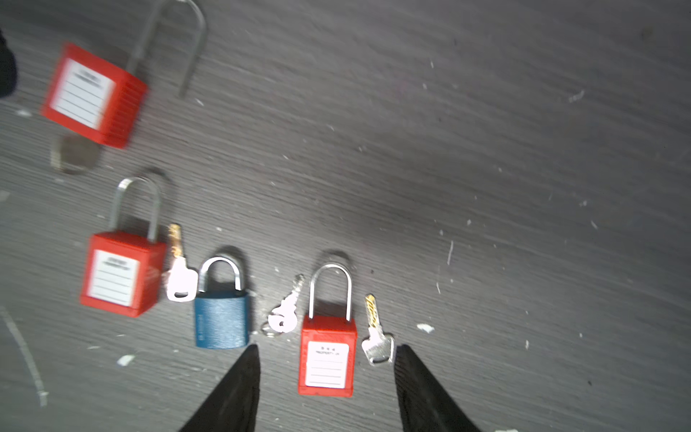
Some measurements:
Query: Pretend the robot grabs the shackle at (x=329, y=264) and brings it to the blue padlock at (x=221, y=332). Does the gripper carry it left or right in the frame?
Result: left
Query: Does the red padlock at (x=329, y=333) have a width smaller than 8 cm? Reply YES or NO.
Result: YES
Query: Would a person carrying the blue padlock at (x=221, y=332) over to the red padlock at (x=329, y=333) have to move it toward the right or the left side of the photo?
Result: right
Query: Take the shackle as the reference point: in the frame, is the red padlock at (x=329, y=333) up or down from it?
Result: down
Query: Toward the small silver key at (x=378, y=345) in the image: is the shackle moved up or down?
Result: down
Query: To land on the shackle, should the blue padlock at (x=221, y=332) move up or down on screen?
Result: up
Query: hey, in this photo is the blue padlock at (x=221, y=332) on the left or right side of the small silver key?
Result: left
